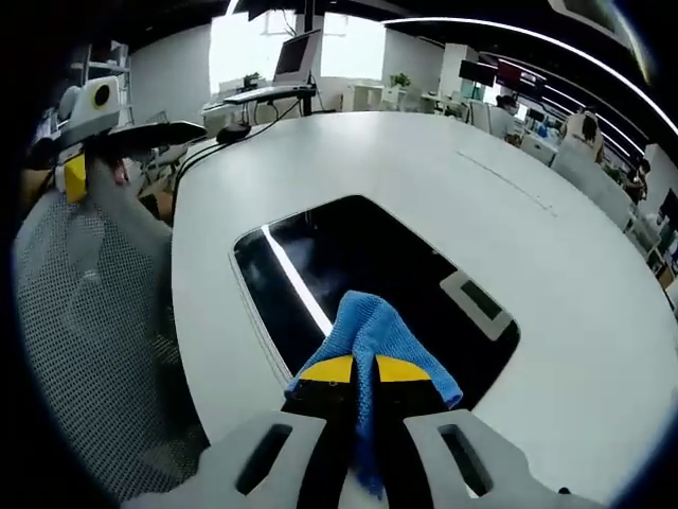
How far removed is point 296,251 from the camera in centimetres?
18.9

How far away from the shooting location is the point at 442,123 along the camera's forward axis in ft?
2.496

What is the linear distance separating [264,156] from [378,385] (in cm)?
41.0

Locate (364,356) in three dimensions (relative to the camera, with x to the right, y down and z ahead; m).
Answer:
(0.006, 0.051, 0.105)

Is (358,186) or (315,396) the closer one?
(315,396)

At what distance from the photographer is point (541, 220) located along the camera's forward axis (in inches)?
11.03

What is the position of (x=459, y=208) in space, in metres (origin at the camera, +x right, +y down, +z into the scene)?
(0.141, -0.064, 0.266)

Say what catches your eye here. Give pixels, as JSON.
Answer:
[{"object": "dark mirror", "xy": [350, 249]}]

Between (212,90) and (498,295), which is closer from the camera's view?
(498,295)

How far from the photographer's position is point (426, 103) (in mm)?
3144

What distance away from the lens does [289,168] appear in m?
0.322

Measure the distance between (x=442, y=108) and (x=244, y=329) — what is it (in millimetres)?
4575

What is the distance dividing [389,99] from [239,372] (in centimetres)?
400.7

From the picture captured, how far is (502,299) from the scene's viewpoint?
0.166m

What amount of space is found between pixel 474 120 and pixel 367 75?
11.936 feet

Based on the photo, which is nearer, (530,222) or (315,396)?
(315,396)

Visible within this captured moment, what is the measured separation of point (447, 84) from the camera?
438.5 centimetres

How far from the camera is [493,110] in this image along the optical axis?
4.718 ft
